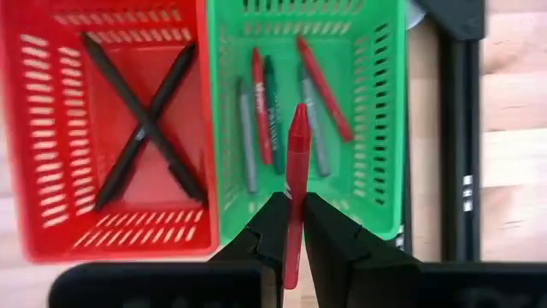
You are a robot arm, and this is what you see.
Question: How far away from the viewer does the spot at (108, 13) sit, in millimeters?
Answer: 168 millimeters

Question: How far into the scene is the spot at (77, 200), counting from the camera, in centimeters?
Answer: 19.3 centimeters

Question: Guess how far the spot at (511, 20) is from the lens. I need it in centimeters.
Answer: 21.8 centimeters

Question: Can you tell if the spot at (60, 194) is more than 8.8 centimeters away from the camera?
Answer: yes

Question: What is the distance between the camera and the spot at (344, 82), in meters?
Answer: 0.212 meters

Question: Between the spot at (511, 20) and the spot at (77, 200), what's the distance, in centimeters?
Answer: 35.7 centimeters

